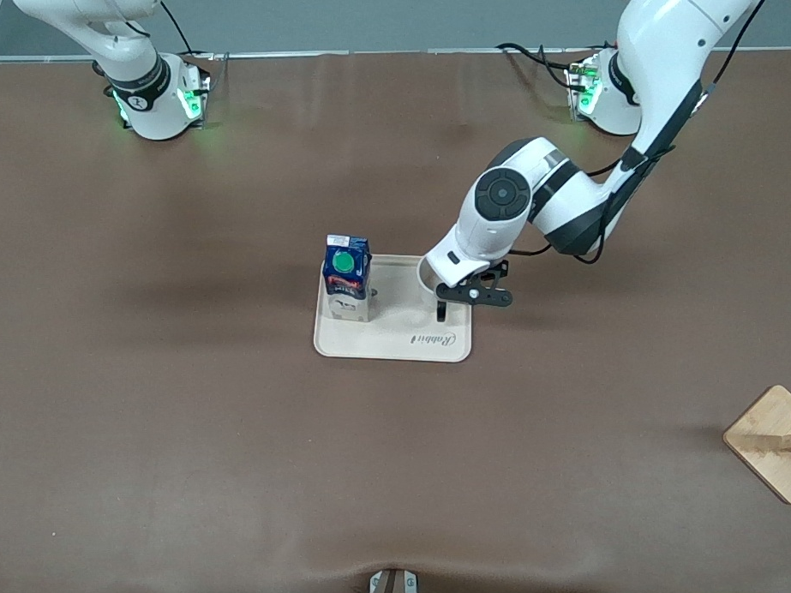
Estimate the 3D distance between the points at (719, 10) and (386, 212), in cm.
71.5
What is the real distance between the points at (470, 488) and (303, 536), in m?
0.304
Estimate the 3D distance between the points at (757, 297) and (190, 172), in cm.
121.4
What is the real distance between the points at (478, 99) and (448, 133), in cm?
11.9
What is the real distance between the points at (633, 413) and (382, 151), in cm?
74.4
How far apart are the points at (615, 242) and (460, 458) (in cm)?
55.1
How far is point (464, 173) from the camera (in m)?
1.237
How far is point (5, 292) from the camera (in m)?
1.160
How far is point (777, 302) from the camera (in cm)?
112.3
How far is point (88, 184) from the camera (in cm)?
124.0
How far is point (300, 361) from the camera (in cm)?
109.9
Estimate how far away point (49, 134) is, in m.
1.297
